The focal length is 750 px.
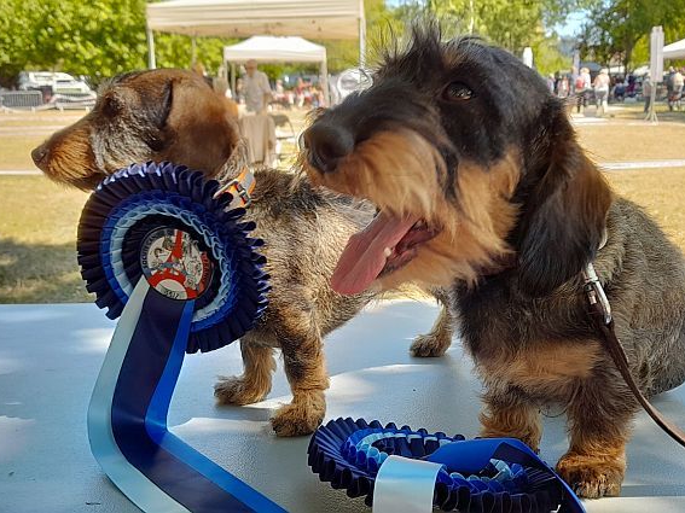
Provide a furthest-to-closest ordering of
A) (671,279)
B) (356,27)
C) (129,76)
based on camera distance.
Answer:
1. (356,27)
2. (129,76)
3. (671,279)

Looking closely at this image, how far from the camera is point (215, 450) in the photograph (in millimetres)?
2383

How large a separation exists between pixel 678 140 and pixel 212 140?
54.5ft

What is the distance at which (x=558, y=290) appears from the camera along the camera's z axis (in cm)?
198

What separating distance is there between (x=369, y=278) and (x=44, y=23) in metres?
29.3

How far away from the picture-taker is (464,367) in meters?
3.20

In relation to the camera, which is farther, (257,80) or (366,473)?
(257,80)

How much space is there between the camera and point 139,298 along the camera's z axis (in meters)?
2.51

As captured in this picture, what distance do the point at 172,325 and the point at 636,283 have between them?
1.44 m

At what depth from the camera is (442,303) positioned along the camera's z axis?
2990 millimetres

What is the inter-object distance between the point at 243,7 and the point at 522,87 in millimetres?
11276

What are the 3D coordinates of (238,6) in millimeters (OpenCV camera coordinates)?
(-1721, -4144, 12450)

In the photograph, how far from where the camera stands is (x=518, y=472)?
1.96 metres

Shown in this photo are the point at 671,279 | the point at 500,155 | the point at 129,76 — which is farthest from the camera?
the point at 129,76

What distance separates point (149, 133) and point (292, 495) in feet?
4.72

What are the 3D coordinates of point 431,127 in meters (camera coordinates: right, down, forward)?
(0.21, -0.31, 1.79)

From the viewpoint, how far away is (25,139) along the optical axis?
18.2 meters

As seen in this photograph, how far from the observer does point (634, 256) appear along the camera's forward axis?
2206 mm

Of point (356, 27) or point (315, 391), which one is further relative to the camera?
point (356, 27)

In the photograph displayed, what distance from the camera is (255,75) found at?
16015 mm

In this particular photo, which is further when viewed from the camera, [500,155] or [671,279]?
[671,279]

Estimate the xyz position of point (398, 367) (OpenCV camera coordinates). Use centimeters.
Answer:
(23, 47, 316)

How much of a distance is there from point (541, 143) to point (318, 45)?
81.5 feet
